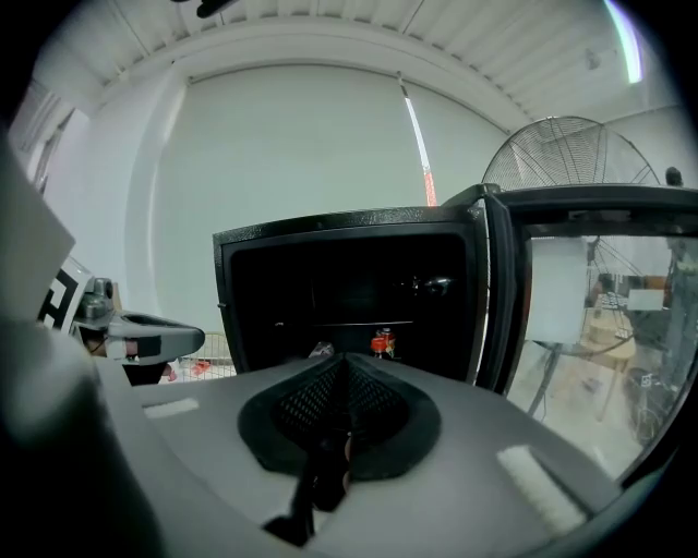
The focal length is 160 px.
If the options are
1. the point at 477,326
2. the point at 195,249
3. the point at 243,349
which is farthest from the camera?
the point at 195,249

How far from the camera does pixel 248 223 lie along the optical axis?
2.454ft

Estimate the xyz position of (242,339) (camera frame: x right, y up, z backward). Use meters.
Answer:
(-0.159, -0.101, -0.216)

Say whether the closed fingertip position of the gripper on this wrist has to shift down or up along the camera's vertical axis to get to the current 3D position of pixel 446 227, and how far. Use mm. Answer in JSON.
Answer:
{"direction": "up", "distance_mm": 104}

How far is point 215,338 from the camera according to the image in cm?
76.0

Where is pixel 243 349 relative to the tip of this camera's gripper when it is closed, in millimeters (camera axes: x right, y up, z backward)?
(-153, -64, -110)

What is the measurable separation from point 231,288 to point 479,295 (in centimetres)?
32.1

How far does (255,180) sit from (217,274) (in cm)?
76.9

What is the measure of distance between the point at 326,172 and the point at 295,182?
0.18 m

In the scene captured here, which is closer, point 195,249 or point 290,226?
point 290,226

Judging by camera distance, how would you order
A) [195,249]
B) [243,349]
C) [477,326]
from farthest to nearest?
[195,249]
[243,349]
[477,326]

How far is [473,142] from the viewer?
39.27 inches

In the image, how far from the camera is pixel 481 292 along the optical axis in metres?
0.16

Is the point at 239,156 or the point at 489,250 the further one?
the point at 239,156

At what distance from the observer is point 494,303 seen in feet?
0.43

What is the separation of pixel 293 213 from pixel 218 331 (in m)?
0.78

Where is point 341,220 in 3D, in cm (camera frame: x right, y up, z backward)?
(-0.7, 5.8, -17.9)

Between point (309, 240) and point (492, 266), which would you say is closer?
point (492, 266)

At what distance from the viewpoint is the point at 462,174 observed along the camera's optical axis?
99.1 cm

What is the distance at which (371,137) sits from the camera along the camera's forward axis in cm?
83.5

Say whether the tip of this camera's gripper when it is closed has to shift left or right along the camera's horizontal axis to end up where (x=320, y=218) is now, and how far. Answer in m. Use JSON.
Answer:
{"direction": "left", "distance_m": 0.025}

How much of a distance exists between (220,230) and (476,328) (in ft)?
3.35

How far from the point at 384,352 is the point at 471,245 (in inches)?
9.77

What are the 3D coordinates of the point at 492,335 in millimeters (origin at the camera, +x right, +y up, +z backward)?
(151, -65, -134)

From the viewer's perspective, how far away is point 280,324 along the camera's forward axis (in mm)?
316

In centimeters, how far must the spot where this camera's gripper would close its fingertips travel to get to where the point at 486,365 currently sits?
17.5

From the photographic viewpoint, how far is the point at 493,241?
5.02 inches
